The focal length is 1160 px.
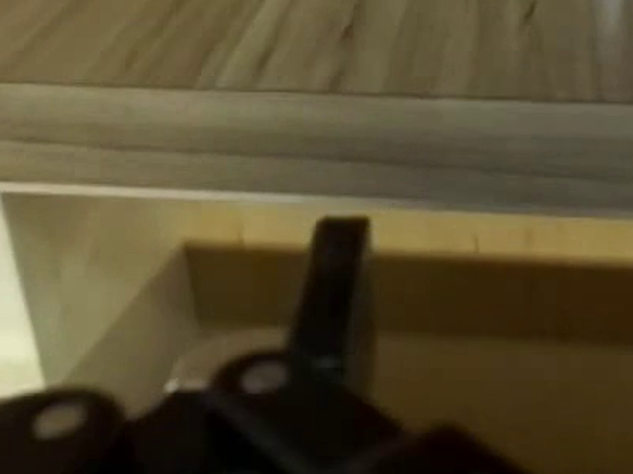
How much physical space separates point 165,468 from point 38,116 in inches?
4.31

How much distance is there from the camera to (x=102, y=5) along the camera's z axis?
0.771ft

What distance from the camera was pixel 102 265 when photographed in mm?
294

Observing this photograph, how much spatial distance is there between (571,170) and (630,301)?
0.489 ft

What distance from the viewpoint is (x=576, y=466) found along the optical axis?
1.182 feet

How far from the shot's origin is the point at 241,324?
1.189ft

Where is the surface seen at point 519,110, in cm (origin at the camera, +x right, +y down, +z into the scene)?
(3.3, -2.1, 18.7)

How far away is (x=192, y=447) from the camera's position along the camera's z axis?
11.5 cm

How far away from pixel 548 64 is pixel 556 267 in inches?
5.47

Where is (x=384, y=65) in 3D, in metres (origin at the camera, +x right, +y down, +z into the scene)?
(0.012, -0.030, 0.201)

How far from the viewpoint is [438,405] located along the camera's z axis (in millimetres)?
360

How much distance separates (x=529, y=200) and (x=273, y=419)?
0.319 ft

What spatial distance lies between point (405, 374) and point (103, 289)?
0.10 m

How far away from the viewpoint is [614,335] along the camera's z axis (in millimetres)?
334

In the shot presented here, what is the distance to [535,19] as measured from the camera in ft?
0.70

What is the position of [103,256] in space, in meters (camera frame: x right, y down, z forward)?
(-0.051, 0.004, 0.296)

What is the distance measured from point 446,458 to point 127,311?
0.22 m

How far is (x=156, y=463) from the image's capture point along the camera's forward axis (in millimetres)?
113
